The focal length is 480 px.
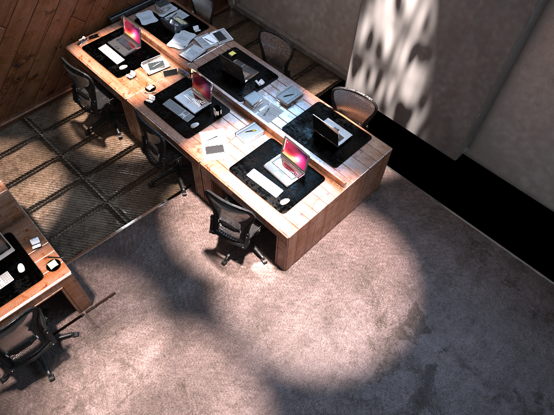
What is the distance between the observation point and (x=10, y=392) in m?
4.56

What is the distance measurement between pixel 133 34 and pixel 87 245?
9.41 ft

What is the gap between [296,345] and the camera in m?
4.92

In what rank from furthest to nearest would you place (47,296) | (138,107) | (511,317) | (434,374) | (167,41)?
(167,41), (138,107), (511,317), (434,374), (47,296)

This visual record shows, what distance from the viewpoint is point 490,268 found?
5513 mm

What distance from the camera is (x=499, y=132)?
19.4 feet

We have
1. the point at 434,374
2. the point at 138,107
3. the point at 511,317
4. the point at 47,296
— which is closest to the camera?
the point at 47,296

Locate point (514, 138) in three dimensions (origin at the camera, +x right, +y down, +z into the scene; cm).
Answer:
(288, -84, 581)

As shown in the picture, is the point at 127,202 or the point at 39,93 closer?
the point at 127,202

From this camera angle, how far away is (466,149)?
6373mm

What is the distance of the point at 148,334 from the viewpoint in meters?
4.93

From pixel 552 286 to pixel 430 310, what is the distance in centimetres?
147

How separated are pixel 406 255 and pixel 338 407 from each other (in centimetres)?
190

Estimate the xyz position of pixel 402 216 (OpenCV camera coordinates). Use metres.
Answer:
(1.53, 0.12, 5.87)

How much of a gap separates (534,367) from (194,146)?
4.28 m

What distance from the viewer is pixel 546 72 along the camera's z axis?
200 inches

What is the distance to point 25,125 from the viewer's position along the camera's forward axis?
6.54m

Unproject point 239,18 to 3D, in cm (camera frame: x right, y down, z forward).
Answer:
(-63, -320, 809)

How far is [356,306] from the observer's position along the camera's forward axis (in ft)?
17.0

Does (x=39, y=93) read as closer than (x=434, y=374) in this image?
No

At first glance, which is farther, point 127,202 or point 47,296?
point 127,202

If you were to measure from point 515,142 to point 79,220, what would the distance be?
5.33 m

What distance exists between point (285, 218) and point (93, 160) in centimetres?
288
